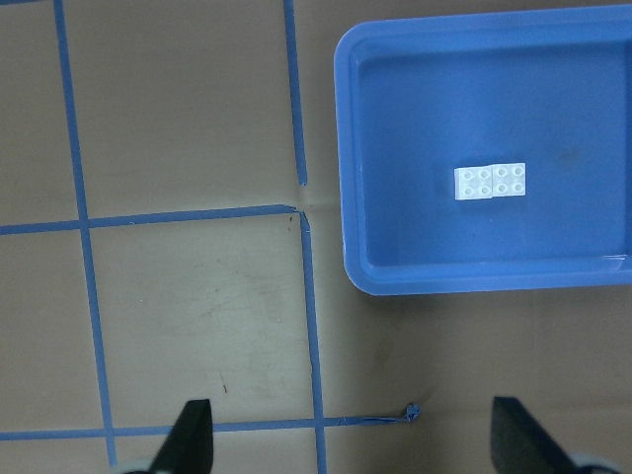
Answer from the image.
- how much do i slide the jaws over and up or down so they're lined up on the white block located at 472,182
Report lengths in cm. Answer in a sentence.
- In the wrist camera view, aligning the jaws with the white block located at 472,182 takes a move of 13.8 cm to the right and 8.0 cm up.
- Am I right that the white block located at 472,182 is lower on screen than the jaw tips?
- No.
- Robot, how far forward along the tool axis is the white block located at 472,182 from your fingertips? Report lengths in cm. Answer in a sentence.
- Depth-wise, along the approach, the white block located at 472,182 lies in front of the fingers by 30.8 cm.
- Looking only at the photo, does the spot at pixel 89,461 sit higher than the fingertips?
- No.
